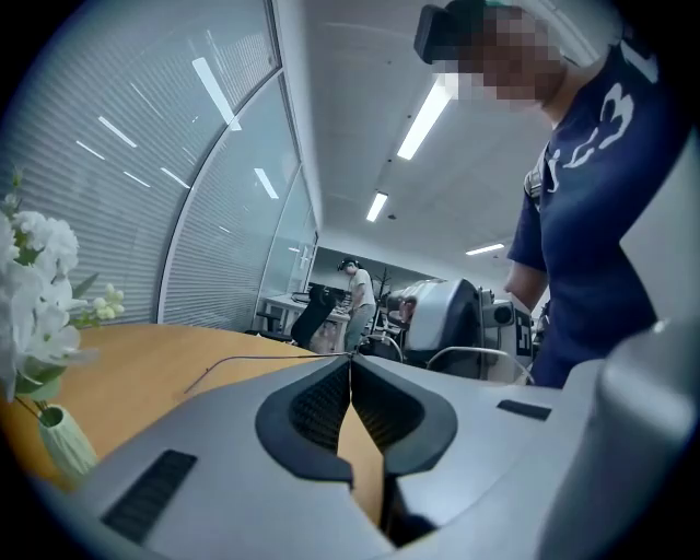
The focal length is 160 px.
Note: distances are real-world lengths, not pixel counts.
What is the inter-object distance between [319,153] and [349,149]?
78.0 cm

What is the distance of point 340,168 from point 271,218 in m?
2.647

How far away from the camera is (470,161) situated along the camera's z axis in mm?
2291

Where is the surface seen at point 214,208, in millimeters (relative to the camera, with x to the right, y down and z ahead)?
(-719, -368, 710)

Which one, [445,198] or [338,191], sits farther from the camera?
[338,191]

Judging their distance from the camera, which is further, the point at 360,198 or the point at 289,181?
the point at 360,198

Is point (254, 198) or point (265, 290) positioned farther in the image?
point (265, 290)

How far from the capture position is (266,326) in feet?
6.412

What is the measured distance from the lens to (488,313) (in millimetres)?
132

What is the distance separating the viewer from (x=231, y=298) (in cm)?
108.8

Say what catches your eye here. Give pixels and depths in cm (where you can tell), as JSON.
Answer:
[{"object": "pale green vase", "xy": [66, 444]}, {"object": "distant desk", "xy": [338, 318], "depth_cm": 185.8}]

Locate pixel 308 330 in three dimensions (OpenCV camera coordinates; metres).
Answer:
(-0.361, 0.494, 1.439)

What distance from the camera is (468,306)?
0.388 feet

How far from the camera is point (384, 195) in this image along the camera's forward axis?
2.902m

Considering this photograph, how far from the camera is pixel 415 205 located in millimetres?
4067

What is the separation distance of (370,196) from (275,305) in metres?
3.679

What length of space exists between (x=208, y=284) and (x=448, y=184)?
430.4 centimetres

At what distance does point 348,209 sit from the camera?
479.5 cm
